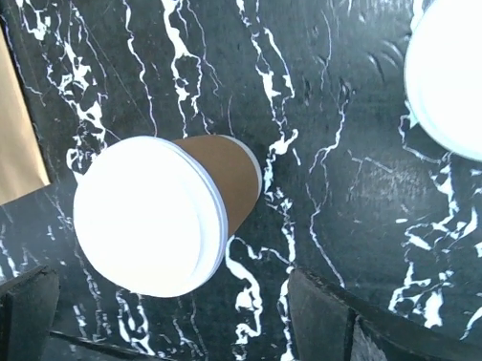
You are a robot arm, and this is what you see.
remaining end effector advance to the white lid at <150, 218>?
~2.2 in
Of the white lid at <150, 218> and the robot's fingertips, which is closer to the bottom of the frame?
the robot's fingertips
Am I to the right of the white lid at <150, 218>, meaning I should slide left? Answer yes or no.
yes
